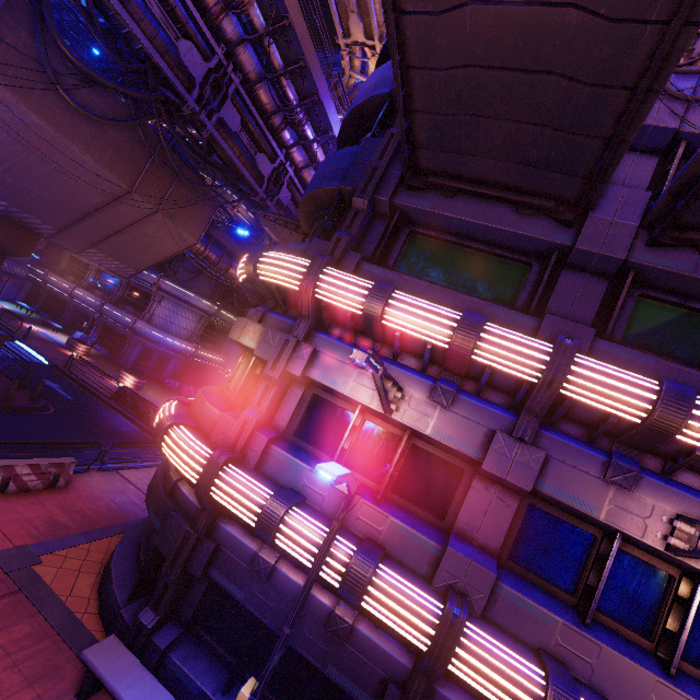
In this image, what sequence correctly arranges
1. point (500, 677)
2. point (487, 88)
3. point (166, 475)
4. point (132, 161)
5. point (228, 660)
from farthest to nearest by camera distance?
point (132, 161) → point (166, 475) → point (228, 660) → point (487, 88) → point (500, 677)

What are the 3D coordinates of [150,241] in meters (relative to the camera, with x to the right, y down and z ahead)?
(-10.40, -5.67, 18.23)

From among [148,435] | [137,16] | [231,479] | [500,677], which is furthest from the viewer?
[148,435]

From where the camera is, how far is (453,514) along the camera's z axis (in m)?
6.94

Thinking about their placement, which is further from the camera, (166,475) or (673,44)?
(166,475)

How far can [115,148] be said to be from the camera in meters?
14.3

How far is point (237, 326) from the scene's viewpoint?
31.3ft

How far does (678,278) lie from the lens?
6.53 metres

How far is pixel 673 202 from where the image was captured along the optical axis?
6121mm

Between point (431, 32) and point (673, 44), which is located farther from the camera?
point (431, 32)

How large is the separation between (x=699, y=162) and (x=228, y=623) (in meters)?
12.3

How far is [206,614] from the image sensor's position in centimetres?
790

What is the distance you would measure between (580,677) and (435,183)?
941 centimetres

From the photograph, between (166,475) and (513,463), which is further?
(166,475)

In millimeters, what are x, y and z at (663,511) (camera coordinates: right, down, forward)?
(5061, 2605, 5652)

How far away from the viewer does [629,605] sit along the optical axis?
237 inches

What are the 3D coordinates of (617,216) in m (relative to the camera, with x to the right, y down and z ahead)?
(5.23, -2.62, 6.85)

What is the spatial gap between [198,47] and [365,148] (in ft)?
30.2

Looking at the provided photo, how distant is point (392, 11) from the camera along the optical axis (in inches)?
205

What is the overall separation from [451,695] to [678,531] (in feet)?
14.9

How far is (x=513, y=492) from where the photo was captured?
6.64 metres

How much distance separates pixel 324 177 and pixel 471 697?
1156 cm

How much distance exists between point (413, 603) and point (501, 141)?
8.25m
